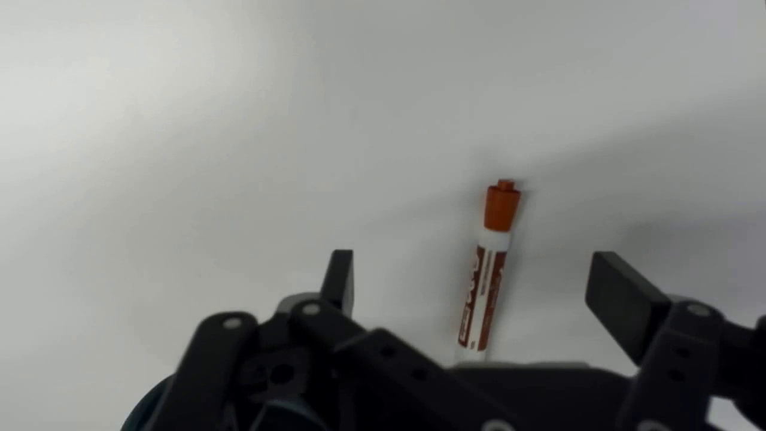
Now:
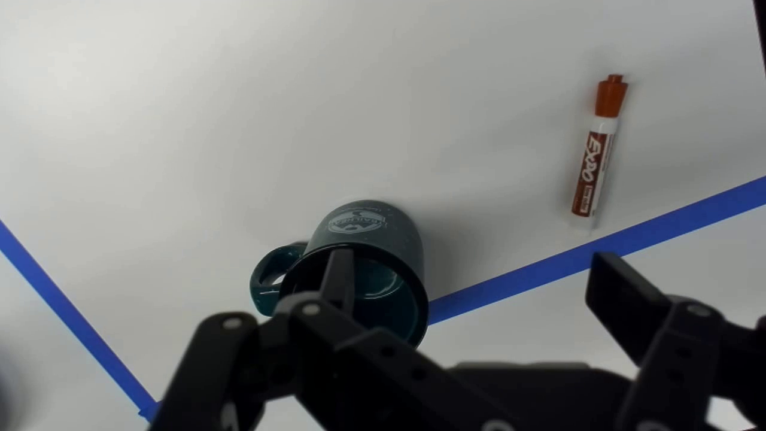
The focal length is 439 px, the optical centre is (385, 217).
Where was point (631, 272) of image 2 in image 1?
on the gripper
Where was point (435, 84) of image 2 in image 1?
[400, 190]
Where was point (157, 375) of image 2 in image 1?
out of view
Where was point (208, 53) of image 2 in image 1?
[113, 123]
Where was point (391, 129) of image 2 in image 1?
[341, 237]
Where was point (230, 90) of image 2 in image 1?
[138, 171]
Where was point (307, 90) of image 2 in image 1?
[238, 180]
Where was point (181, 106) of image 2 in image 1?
[70, 183]
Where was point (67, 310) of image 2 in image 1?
out of view
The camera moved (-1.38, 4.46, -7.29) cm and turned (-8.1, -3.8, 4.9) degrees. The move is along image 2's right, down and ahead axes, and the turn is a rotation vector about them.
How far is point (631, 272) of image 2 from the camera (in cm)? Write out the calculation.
Same point in image 1: it moves with the camera, so can't triangulate
Depth by eye ≈ 13.9 cm
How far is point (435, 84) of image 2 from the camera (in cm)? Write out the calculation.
Same point in image 1: (400, 190)
Lens distortion: small
With the camera's turn undone = (400, 190) rotated by (8.1, 3.8, -4.9) degrees = (425, 124)
Shift in y = 124 - 84 = 40 px
Pixels from centre = 124 - 217 = -93 px
Depth = (focal length * move down - pixels from centre * move ahead) / shift = (439 * 4.46 - (-93) * (-7.29)) / 40 = (1957.94 - 677.97) / 40 = 1279.97 / 40 = 32.0 cm
